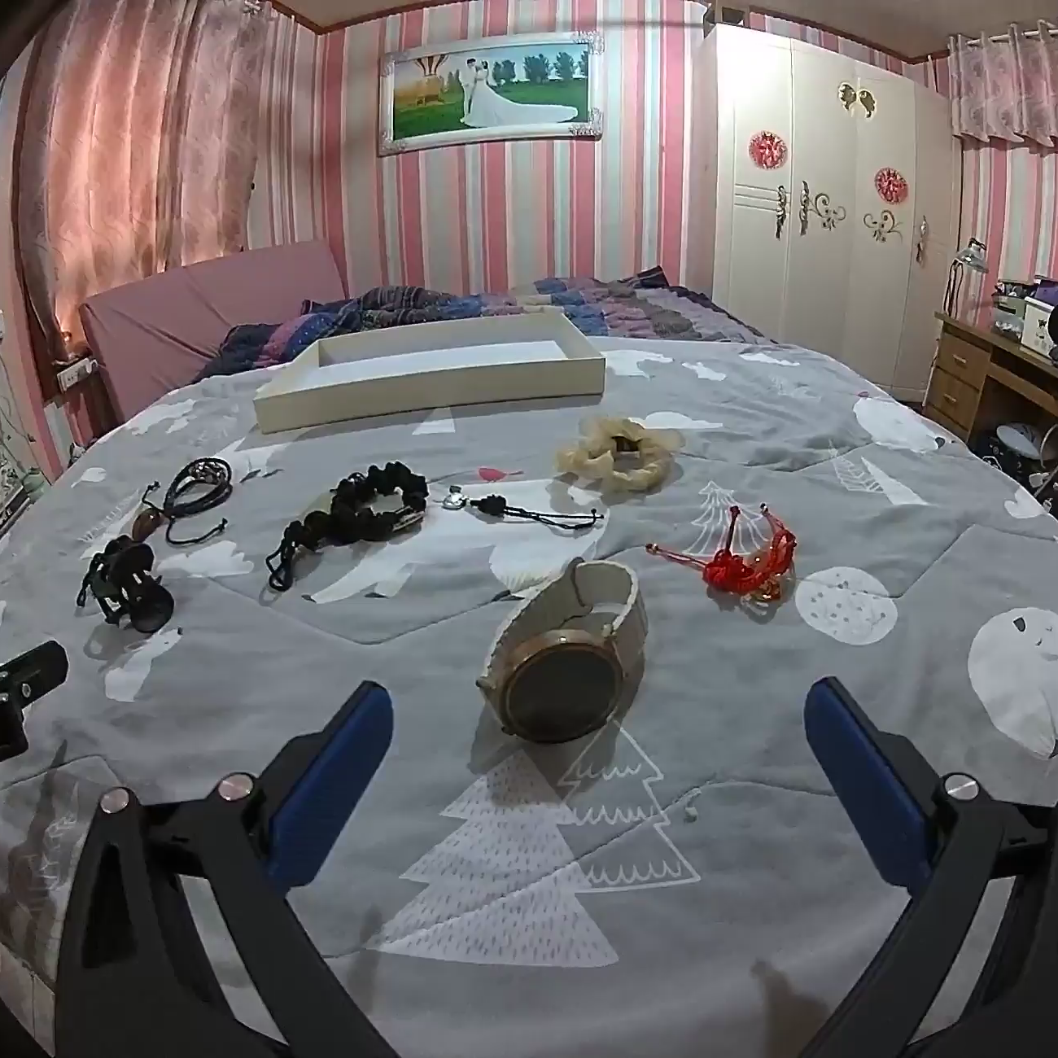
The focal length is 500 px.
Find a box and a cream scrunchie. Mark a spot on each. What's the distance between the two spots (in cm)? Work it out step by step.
Box: at (374, 358), depth ≈ 57.0 cm
Cream scrunchie: at (605, 439), depth ≈ 32.5 cm
Offset in the image plane ≈ 33.1 cm
Depth offset = 57.0 - 32.5 = 24.5 cm
Straight-line distance = √(offset in the image plane² + depth offset²) = √(33.1² + 24.5²) = 41.2 cm
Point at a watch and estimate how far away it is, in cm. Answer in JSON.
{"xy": [560, 659], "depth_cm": 15.4}
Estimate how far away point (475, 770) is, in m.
0.152
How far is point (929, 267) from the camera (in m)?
2.166
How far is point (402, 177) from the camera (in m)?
2.322
